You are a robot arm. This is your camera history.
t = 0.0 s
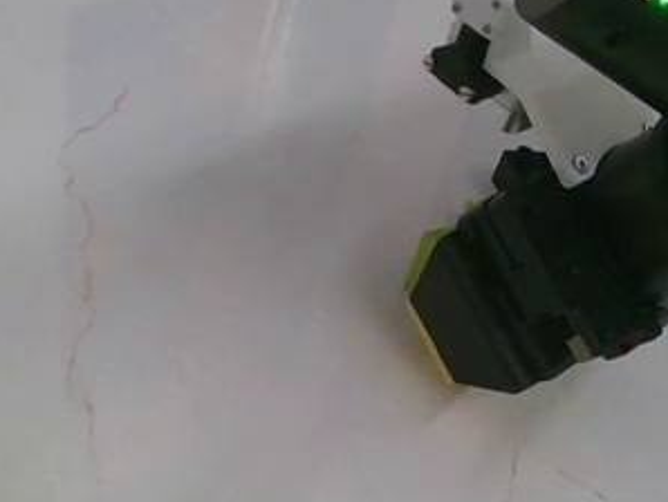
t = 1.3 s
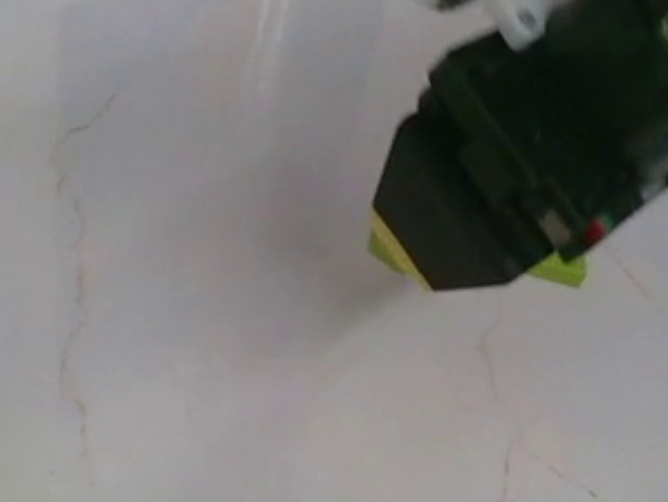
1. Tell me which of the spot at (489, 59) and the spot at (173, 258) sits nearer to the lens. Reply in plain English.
The spot at (489, 59) is nearer.
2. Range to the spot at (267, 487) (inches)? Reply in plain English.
Close to 11.6 inches.
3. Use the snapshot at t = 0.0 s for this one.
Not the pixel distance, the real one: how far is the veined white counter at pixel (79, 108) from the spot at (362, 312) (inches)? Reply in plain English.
Straight line: 6.8 inches.
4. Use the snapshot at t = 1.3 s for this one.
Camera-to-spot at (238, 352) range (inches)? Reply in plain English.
13.2 inches.
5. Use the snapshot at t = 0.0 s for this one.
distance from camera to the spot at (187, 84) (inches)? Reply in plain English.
18.2 inches.
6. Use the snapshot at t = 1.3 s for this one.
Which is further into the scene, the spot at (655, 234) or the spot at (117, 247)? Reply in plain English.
The spot at (655, 234) is the more distant one.
